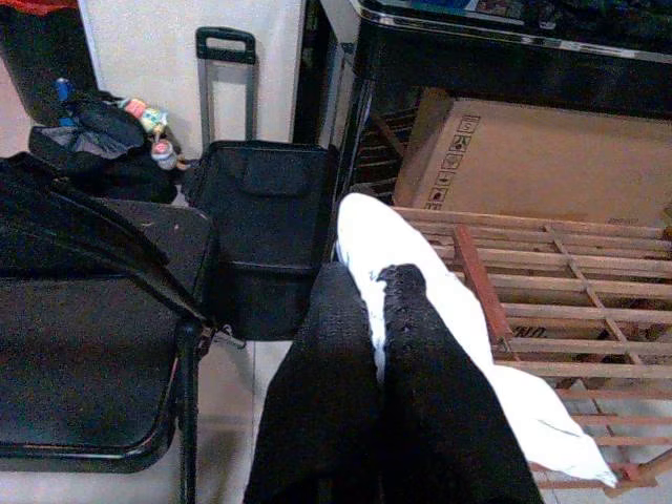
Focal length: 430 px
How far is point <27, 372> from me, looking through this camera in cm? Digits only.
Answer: 42.4
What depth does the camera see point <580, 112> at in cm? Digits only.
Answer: 53.6
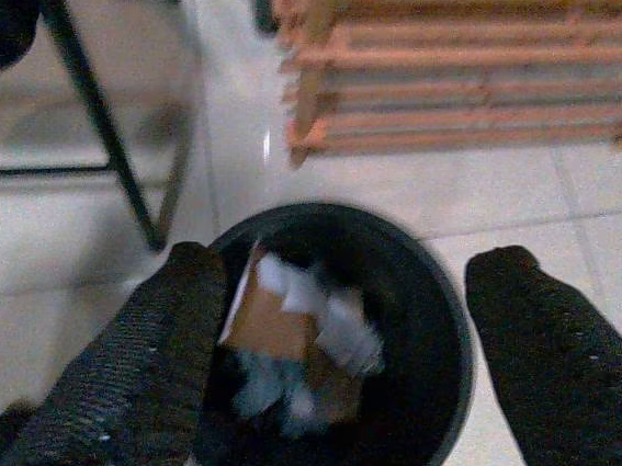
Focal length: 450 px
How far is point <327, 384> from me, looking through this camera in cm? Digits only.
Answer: 50.2
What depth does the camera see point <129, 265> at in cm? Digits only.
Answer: 59.7
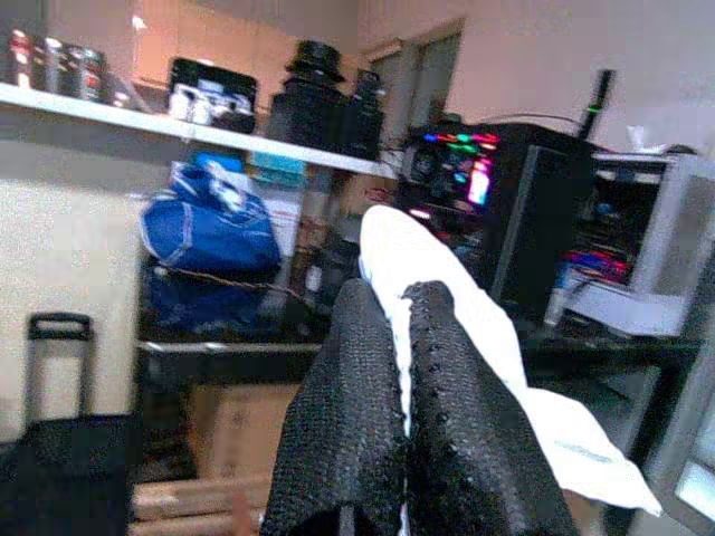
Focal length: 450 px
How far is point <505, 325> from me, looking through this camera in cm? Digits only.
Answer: 10.2
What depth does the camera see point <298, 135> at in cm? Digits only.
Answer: 118.0
